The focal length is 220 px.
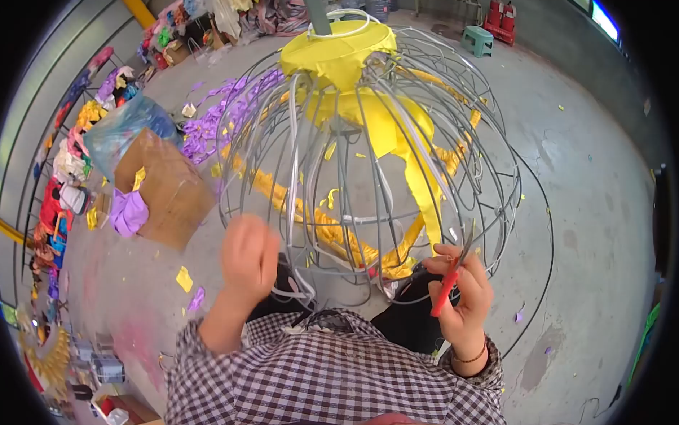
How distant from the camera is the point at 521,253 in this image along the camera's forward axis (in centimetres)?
83.8

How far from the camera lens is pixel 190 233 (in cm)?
125.5

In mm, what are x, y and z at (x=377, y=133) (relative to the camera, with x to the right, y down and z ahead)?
(67, -138, 368)

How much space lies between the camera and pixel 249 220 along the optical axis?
0.771 feet

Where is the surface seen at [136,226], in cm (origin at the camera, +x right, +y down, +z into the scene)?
(-104.5, 6.2, 78.4)

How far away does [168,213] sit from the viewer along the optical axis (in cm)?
101.8

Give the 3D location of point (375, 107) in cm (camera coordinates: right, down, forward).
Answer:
(6.3, -18.3, 35.7)

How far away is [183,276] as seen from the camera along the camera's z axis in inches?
43.17

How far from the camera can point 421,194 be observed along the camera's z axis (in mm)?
370

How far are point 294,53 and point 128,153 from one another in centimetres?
166.5

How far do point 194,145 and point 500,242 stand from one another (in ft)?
6.664

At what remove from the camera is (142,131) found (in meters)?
0.977

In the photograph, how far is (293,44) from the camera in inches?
12.51

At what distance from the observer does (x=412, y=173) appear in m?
0.360

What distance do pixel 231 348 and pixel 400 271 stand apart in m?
0.372
